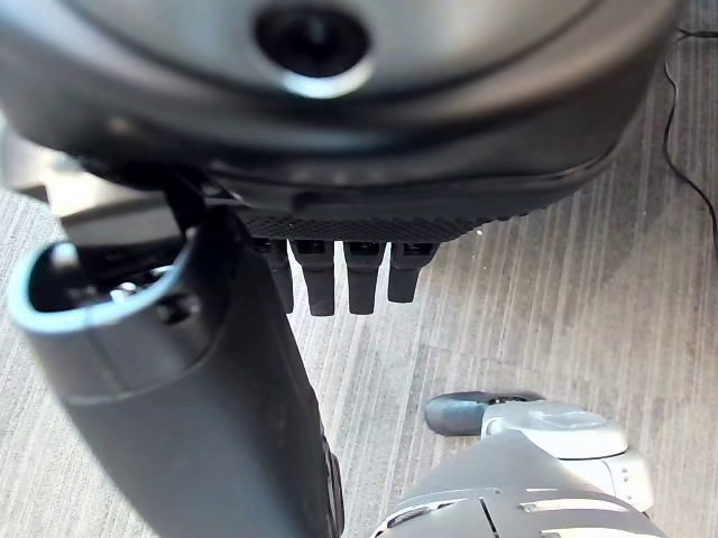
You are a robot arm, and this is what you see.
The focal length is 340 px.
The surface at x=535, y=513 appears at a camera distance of 16.2 centimetres.
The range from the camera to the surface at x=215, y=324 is 5.1 centimetres.
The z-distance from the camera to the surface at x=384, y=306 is 61.8 centimetres.
